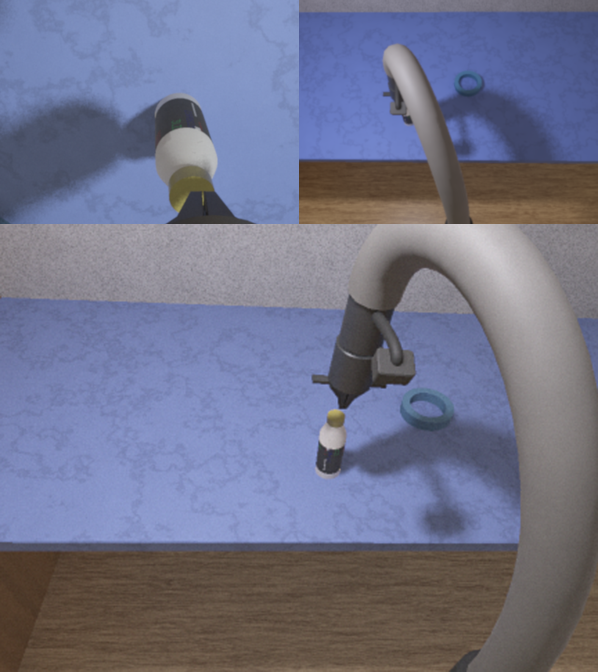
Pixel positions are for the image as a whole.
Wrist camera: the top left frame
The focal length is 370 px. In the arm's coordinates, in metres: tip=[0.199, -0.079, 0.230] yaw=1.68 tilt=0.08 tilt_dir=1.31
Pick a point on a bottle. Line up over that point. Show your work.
Bottle: at (183, 148)
Going straight down, the gripper lands at: (178, 86)
Error right in the picture ≈ -0.004 m
Error up in the picture ≈ -0.010 m
Picture right, in the arm's axes = (cos(yaw), sin(yaw)) = (cos(1.68), sin(1.68)) = (-0.109, 0.994)
Picture up, in the arm's axes = (-sin(yaw), cos(yaw)) = (-0.994, -0.109)
Move = error right × picture right + error up × picture up = -0.004 × (-0.109, 0.994) + (-0.010) × (-0.994, -0.109) = (0.010, -0.003) m
Target = tip + move = (0.199, -0.079) + (0.010, -0.003) = (0.209, -0.082) m
Length of the move = √(0.010² + (-0.003)²) = 0.010 m
Already lined up (within 0.02 m)? 0.010 < 0.02, so yes
